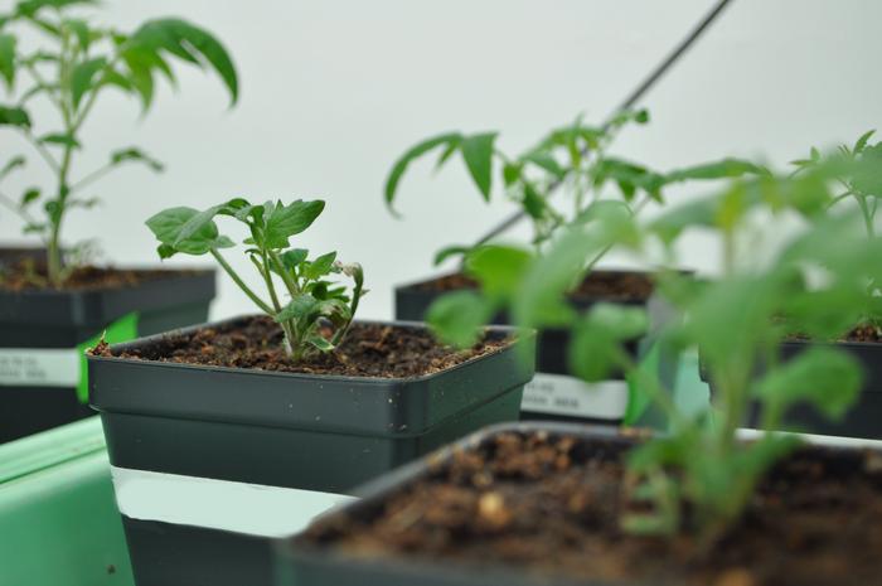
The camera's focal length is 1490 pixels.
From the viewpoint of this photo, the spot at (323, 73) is 0.655 metres away.
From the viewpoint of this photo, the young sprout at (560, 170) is 0.507 metres away.
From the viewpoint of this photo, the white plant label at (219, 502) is 0.396 metres away.
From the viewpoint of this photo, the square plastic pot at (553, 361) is 0.513 metres away.
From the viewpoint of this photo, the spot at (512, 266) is 0.299 metres away.
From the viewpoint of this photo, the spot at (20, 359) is 0.543 metres away.
